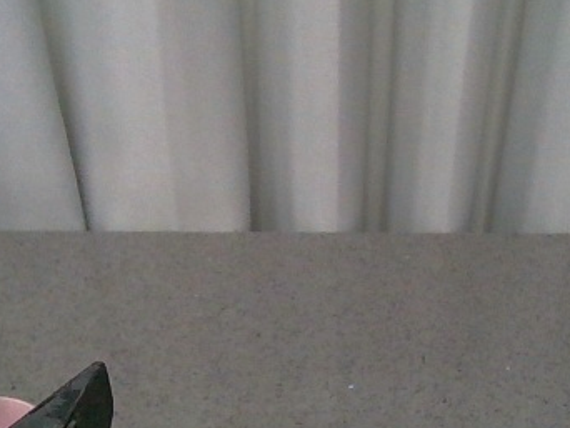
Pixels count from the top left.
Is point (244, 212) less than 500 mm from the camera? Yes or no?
No.
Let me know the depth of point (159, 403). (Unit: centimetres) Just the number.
48.7
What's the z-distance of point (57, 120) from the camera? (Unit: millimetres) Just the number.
651
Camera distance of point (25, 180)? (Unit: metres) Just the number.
0.672
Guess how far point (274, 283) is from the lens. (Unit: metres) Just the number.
0.616
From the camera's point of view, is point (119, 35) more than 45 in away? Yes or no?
No.
